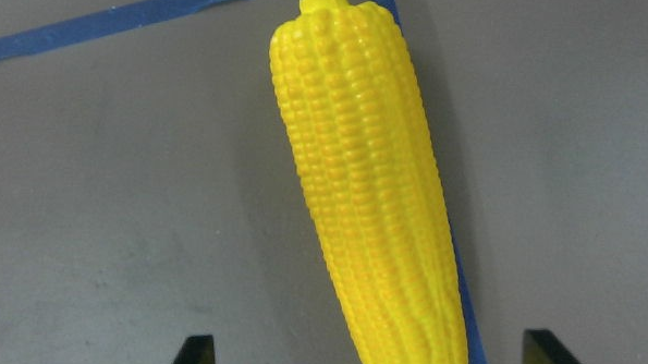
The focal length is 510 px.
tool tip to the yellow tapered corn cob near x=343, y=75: 9 cm.
